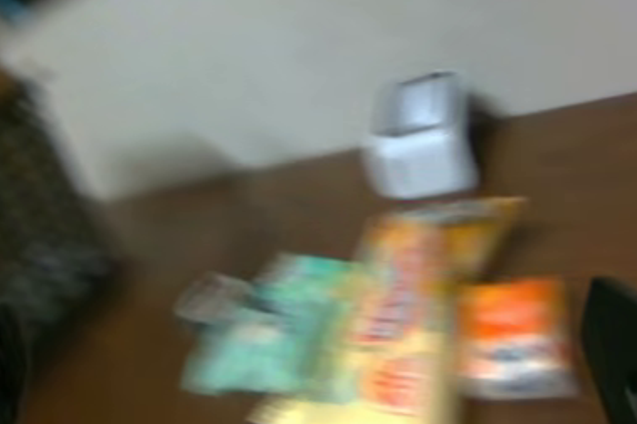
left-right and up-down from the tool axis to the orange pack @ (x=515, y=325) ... Right: 12.7 centimeters, down: 15.3 centimeters.
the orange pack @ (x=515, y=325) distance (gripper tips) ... 26.0 centimeters.
